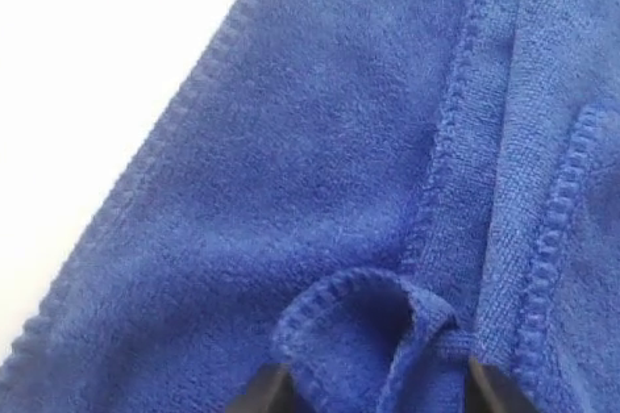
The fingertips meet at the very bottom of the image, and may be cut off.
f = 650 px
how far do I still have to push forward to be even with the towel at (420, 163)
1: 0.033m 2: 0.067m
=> 2: 0.067m
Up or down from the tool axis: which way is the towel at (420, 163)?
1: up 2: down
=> 1: up
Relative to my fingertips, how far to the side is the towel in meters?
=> 0.012m to the right
